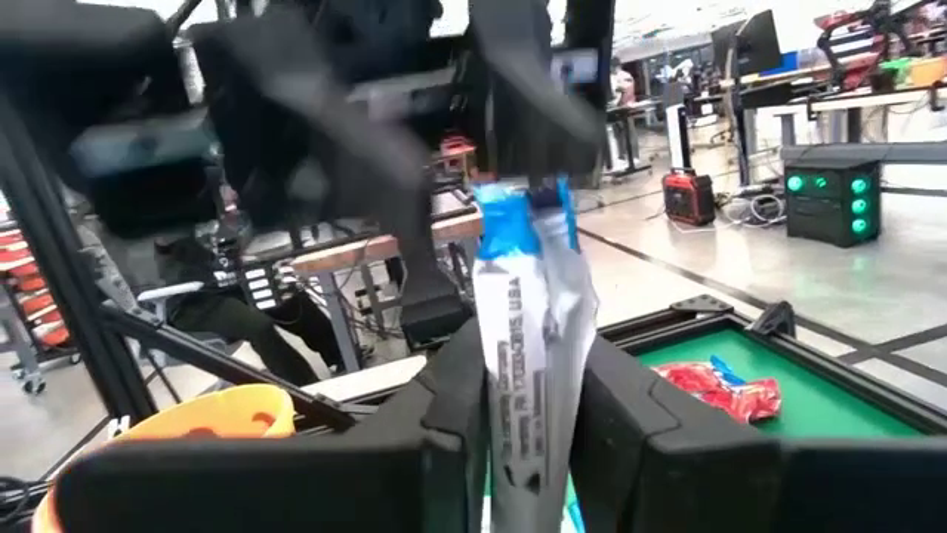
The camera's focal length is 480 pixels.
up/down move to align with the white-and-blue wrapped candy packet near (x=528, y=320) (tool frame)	2.1 cm up
